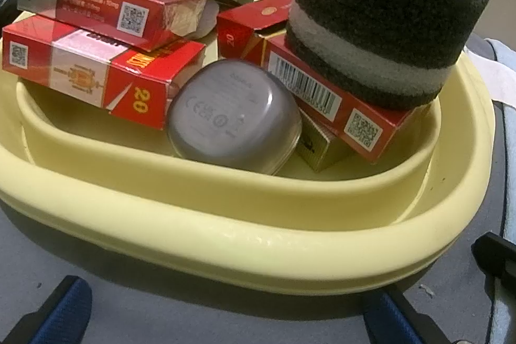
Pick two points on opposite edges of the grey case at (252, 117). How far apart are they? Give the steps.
Actual span: about 4.9 cm
Edge pixels: (172, 101), (301, 128)
Span in the image = sqrt((301 - 172)^2 + (128 - 101)^2) = 132 px
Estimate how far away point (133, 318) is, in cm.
10.2
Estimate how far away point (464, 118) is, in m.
0.117
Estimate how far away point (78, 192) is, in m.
0.088
